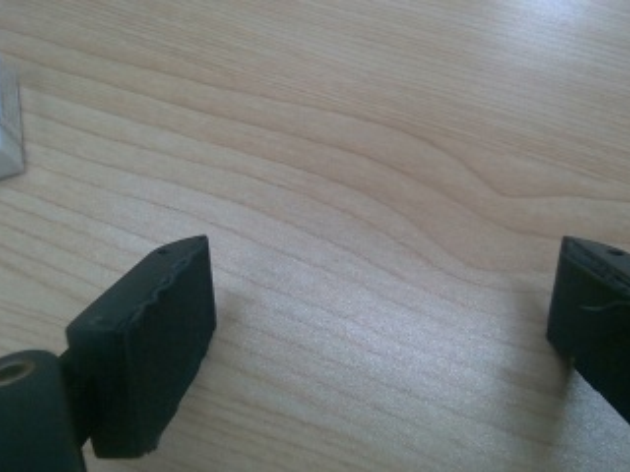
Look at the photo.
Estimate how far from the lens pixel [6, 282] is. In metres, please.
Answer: About 0.113 metres.
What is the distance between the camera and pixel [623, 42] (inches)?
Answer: About 5.6 inches.
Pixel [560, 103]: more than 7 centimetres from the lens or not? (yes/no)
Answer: Yes.
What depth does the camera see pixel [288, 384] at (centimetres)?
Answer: About 9.7 centimetres.
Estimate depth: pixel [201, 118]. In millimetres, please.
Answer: About 136 millimetres.
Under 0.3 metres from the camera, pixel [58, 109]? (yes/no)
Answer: Yes.
